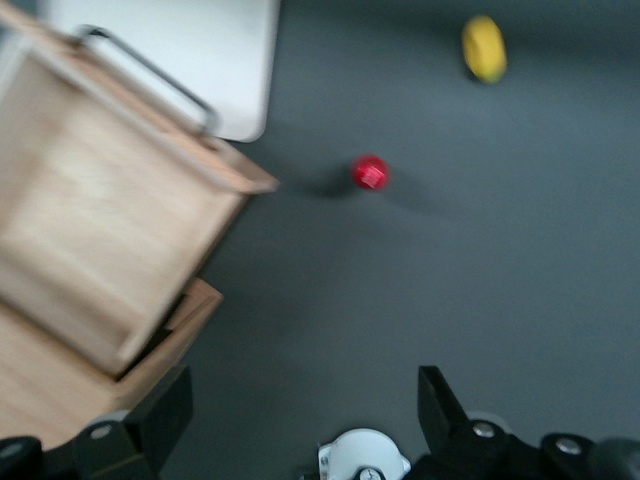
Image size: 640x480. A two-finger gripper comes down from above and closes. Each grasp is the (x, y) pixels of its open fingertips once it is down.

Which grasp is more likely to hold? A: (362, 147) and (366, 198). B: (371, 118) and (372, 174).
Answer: A

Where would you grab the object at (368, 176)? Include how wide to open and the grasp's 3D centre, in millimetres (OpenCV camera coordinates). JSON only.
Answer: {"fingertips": [[355, 191], [385, 155]], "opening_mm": 67, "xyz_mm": [68, -100, 576]}

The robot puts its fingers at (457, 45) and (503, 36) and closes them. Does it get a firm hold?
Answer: Yes

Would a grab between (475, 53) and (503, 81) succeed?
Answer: No

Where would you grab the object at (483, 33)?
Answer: [[460, 57], [504, 48]]

